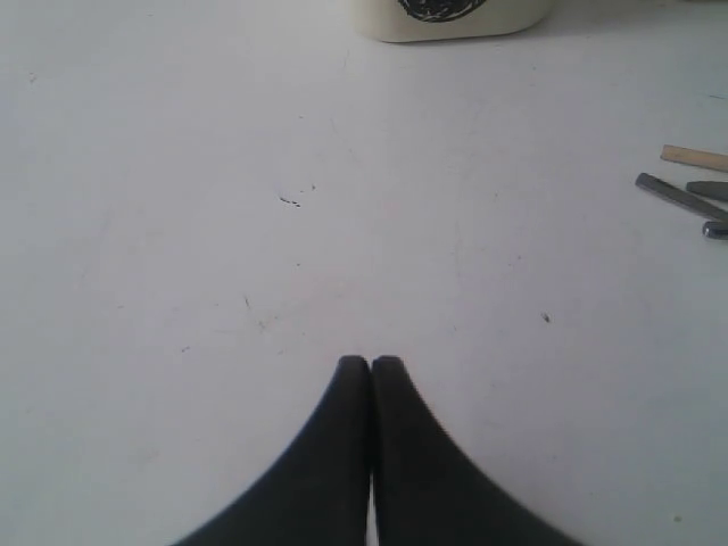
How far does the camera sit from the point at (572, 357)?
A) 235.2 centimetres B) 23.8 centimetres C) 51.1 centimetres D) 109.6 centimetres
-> B)
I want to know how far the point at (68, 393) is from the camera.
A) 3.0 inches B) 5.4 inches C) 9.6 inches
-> C)
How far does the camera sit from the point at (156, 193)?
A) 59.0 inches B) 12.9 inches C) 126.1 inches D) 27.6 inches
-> B)
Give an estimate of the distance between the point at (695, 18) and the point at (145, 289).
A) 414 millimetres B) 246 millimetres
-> A)
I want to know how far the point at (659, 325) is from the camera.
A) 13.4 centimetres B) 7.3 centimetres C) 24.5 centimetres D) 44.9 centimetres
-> C)
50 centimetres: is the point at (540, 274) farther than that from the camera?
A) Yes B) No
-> B)
